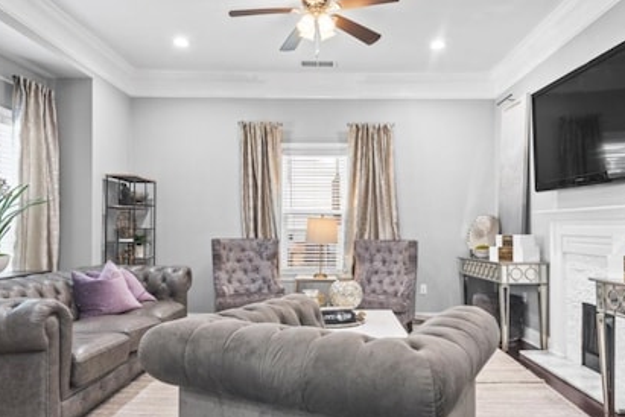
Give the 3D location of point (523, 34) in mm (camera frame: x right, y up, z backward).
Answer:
(1900, 1555, -4680)

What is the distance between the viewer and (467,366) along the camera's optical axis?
1.54 meters

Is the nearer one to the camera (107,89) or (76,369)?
(76,369)

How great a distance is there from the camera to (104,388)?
315cm

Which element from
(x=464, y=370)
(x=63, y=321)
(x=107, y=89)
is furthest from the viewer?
(x=107, y=89)

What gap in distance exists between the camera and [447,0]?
13.2 ft

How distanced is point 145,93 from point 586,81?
4547 mm

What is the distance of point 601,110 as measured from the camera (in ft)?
11.6

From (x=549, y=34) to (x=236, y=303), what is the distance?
3.73 metres

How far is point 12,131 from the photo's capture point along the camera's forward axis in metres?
4.80

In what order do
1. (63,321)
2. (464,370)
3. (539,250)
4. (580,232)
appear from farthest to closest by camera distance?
(539,250)
(580,232)
(63,321)
(464,370)

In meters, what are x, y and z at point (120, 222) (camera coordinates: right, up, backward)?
(-2.01, -0.16, -5.64)

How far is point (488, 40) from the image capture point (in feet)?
15.9

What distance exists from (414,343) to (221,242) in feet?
13.6

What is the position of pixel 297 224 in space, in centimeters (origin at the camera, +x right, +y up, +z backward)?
(-17, -19, -612)

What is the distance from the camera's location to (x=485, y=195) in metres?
5.97

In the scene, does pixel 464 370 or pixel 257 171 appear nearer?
pixel 464 370

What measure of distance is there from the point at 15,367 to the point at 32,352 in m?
0.11

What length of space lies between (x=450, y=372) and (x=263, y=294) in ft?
13.2

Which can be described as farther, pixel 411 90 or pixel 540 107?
pixel 411 90

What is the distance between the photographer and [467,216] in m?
5.98

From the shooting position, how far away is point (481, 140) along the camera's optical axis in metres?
6.02

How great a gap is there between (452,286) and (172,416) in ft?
12.4
